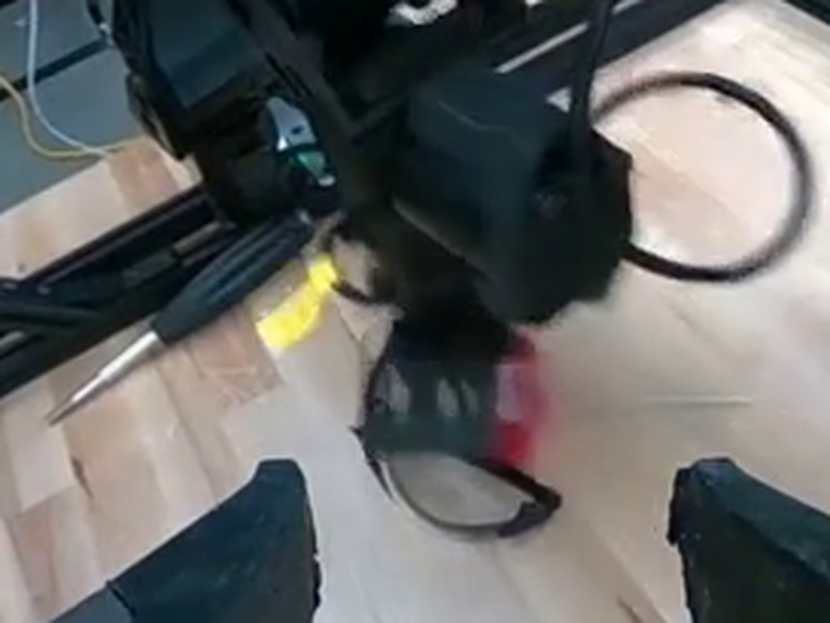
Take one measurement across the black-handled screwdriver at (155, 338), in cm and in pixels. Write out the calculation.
Physical span ≈ 19.3 cm
Endpoints: (55, 421), (304, 217)
Apparent span = sqrt((304 - 55)^2 + (421 - 217)^2) = 322 px
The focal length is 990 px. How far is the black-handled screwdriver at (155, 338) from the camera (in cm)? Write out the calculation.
Distance from the camera = focal length * physical span / apparent span = 990 * 19.3 / 322 = 59.3 cm
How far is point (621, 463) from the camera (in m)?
0.458
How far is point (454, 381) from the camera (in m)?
0.403
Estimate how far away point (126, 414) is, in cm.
56.9
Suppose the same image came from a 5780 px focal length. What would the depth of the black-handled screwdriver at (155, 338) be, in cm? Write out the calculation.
Distance from the camera = focal length * physical span / apparent span = 5780 * 19.3 / 322 = 346.4 cm
